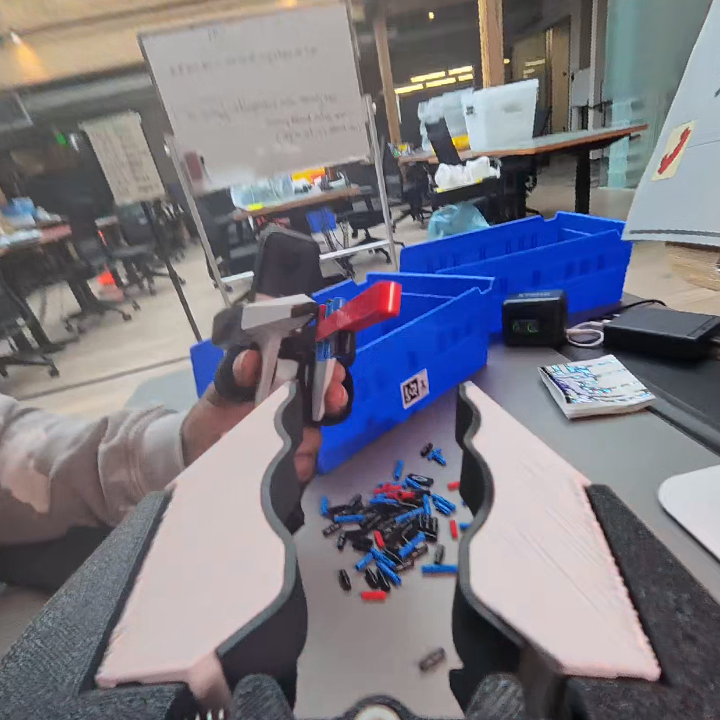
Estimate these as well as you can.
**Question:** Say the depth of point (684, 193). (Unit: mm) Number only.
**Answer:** 295

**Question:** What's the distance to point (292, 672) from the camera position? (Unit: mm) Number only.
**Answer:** 246

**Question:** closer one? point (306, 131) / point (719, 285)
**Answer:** point (719, 285)

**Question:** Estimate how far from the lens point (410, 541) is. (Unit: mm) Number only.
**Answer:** 324

